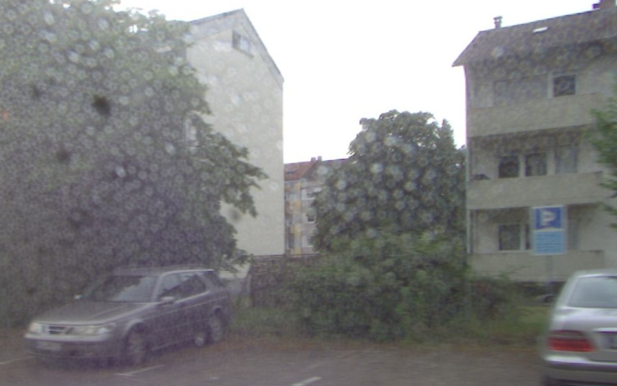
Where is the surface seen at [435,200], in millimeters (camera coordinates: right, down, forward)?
(9143, 660, 53017)

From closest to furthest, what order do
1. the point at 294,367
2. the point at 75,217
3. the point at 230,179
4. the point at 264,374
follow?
the point at 264,374, the point at 294,367, the point at 75,217, the point at 230,179

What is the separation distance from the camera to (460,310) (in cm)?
1339

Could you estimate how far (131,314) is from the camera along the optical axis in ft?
32.7

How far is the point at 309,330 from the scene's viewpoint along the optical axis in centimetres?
1348

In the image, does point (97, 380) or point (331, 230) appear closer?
point (97, 380)

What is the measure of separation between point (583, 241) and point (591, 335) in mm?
22849

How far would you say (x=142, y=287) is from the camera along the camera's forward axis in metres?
12.9

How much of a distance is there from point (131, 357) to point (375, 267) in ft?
17.6

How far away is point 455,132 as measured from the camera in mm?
54745

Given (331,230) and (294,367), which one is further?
(331,230)

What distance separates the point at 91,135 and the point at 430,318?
24.4ft

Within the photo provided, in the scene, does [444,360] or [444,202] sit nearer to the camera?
[444,360]

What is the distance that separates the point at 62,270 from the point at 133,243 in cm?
243

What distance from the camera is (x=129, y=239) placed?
47.2ft

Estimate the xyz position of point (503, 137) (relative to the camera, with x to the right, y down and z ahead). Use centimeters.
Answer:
(750, -200, 2919)

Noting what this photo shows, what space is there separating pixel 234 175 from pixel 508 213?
16.4 m

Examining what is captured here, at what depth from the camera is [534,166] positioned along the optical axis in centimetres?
2974

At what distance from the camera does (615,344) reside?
683 cm

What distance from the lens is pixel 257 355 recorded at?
11016mm

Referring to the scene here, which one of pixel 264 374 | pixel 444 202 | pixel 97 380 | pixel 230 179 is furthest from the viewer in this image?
pixel 444 202

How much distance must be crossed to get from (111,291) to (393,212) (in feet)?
145

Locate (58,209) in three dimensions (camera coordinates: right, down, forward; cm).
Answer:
(-619, 33, 1612)
